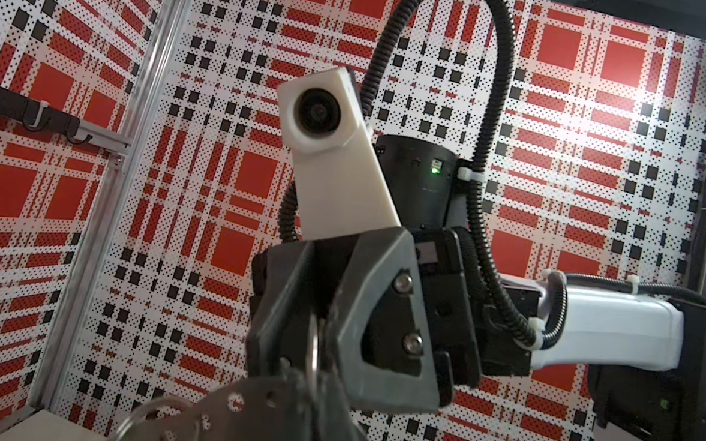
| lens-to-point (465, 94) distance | 75.7 cm |
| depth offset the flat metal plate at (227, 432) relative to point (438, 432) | -66.0 cm |
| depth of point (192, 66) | 75.0 cm |
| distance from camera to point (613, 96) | 76.4 cm |
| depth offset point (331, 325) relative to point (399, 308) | -4.7 cm |
